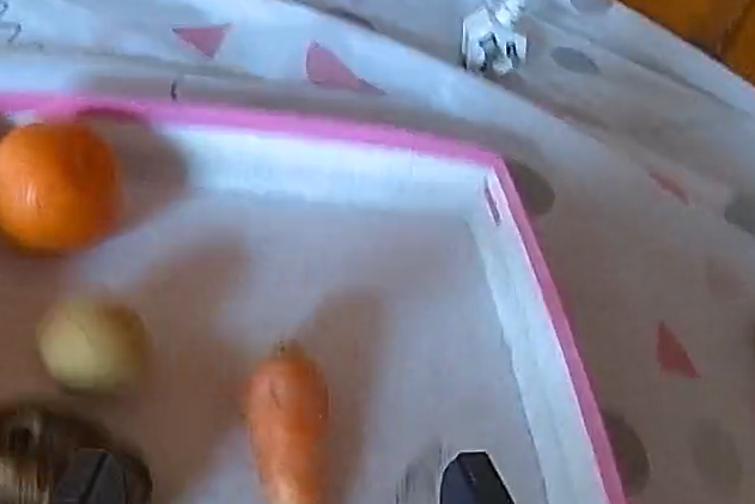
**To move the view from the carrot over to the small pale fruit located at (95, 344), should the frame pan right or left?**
Left.

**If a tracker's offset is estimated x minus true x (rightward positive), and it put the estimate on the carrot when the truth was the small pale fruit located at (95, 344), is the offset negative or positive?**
Positive.

